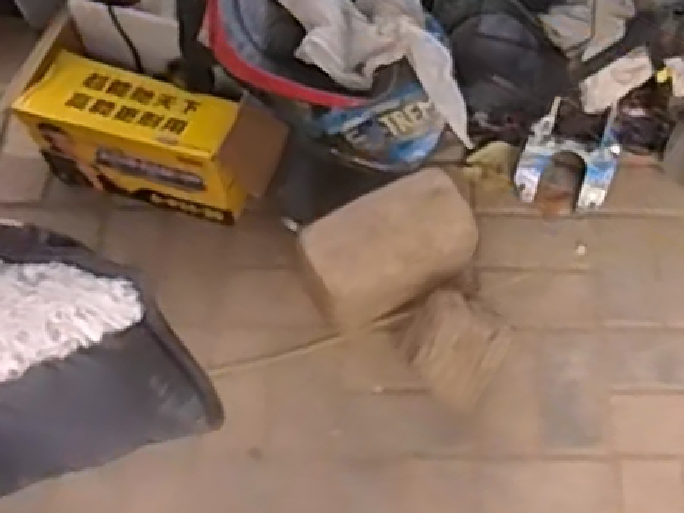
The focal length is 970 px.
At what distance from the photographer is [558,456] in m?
1.38

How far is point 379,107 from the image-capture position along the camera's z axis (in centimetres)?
142.9

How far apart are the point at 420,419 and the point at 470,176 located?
1.342 ft

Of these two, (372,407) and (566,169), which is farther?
(566,169)

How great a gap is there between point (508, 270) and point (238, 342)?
0.41 meters

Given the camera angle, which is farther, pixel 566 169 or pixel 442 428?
pixel 566 169

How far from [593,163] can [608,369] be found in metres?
0.32

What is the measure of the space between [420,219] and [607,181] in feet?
1.06

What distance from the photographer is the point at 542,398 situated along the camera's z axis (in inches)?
54.40

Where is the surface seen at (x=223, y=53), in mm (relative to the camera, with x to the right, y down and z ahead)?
(-154, -270, 1301)

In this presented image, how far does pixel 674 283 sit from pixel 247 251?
2.135 ft

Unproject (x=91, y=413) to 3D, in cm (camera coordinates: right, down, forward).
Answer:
(-24.3, 15.2, 101.7)

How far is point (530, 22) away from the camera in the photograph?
1.51 metres

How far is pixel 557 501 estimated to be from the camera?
130.3 cm

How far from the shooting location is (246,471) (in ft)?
4.49

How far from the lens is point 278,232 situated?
1.50 meters

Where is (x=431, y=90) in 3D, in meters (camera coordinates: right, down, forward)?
(0.133, -0.244, 1.410)

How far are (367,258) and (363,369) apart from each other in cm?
17.5

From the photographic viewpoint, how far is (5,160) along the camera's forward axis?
1649 mm

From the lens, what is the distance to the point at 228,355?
144.0 cm
